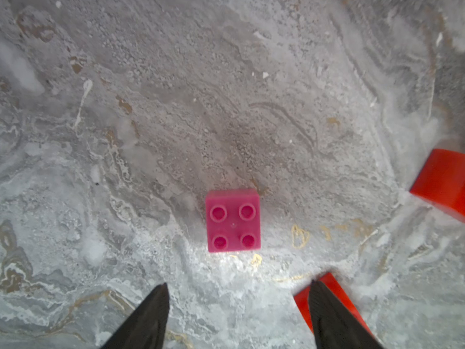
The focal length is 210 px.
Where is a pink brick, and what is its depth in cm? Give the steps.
Position in the image: (232, 221)
Endpoints: (206, 222), (260, 219)
Span in pixels = sqrt((260 - 206)^2 + (222 - 219)^2) = 54 px
True span ≈ 3.1 cm
Depth = focal length * true span / span in pixels = 210 * 3.1 / 54 = 12.1 cm
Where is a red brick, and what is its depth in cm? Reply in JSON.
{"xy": [458, 187], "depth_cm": 12.4}
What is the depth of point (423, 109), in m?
0.133
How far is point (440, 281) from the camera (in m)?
0.150
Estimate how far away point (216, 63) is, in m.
0.125
